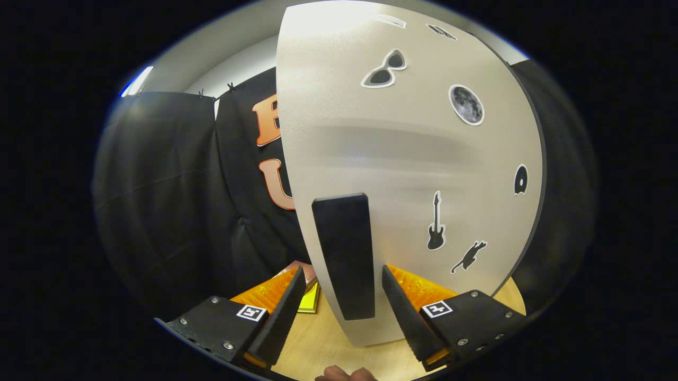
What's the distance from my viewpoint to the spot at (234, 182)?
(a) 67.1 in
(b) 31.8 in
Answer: (b)
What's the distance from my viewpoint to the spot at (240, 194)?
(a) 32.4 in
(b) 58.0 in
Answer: (a)
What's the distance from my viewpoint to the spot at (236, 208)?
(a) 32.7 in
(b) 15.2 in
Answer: (a)
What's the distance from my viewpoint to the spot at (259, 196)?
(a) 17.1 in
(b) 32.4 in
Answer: (b)
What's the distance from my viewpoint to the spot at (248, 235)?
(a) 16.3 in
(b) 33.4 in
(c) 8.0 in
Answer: (b)
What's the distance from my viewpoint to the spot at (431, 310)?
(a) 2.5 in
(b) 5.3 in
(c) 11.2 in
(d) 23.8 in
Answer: (a)
